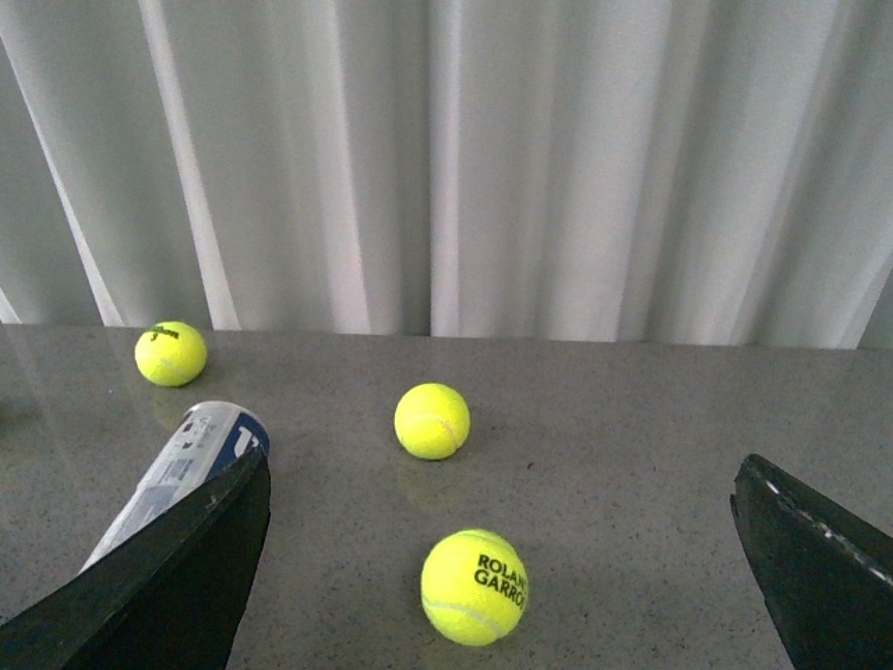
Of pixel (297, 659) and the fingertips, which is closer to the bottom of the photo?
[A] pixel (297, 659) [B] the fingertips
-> [A] pixel (297, 659)
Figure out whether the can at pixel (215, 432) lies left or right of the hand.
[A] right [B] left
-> [B] left
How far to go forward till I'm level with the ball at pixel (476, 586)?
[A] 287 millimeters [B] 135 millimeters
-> [B] 135 millimeters
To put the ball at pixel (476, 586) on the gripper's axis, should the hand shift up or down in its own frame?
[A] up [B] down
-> [B] down
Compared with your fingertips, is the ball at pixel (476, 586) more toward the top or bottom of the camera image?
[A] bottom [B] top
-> [A] bottom
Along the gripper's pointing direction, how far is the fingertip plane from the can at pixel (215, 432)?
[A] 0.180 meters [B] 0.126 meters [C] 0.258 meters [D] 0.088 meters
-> [C] 0.258 meters
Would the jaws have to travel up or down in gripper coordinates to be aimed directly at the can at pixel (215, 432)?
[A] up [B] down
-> [B] down
